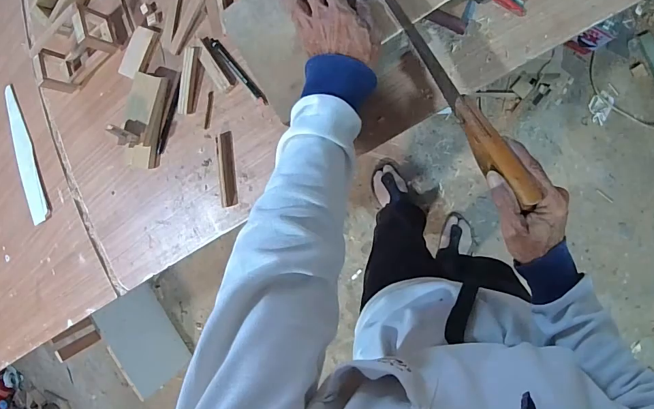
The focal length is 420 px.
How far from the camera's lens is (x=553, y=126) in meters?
1.171

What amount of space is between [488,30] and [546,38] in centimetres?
8.1

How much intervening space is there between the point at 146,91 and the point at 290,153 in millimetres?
309

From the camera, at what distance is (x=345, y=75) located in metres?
0.446

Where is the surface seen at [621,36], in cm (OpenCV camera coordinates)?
(97.0, -54.9, 105.8)

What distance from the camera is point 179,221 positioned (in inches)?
24.26

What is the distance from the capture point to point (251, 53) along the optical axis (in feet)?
1.681

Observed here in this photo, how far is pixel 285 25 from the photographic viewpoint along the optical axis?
1.650 feet

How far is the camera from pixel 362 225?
51.58 inches

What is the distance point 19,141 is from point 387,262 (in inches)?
31.56

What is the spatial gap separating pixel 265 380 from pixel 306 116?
268 mm

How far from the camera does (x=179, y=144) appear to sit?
603mm

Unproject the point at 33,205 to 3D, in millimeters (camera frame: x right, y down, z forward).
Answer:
(-586, 15, 686)

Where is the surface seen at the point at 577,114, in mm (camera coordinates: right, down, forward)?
(798, -280, 1145)

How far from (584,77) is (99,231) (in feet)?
4.524

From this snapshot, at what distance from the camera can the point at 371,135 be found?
1.780ft

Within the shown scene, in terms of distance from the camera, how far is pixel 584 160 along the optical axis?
1169 millimetres
